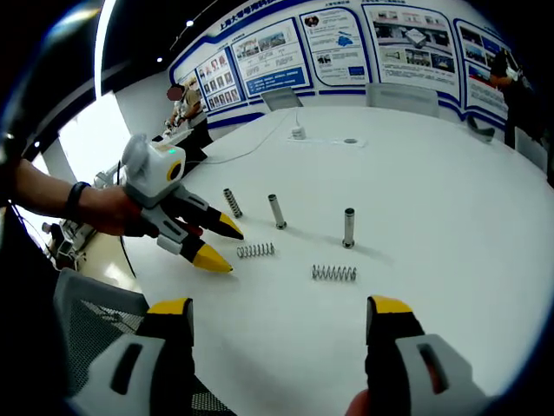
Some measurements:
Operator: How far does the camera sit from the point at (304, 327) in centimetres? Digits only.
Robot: 16
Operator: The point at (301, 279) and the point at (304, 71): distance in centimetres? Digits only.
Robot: 244
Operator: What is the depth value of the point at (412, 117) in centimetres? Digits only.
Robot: 60
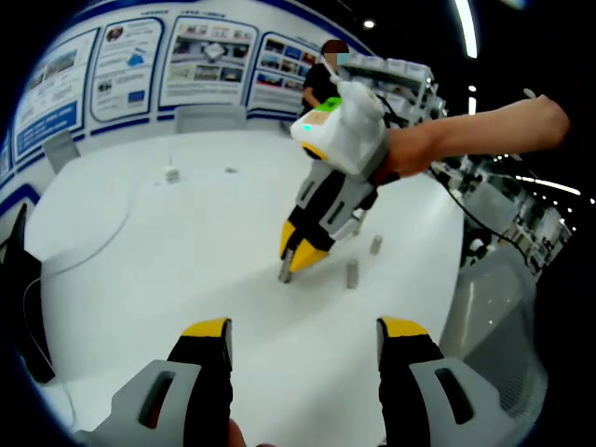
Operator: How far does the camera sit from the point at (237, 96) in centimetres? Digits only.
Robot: 179
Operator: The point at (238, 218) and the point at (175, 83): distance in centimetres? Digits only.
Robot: 198
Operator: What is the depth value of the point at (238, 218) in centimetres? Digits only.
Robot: 34
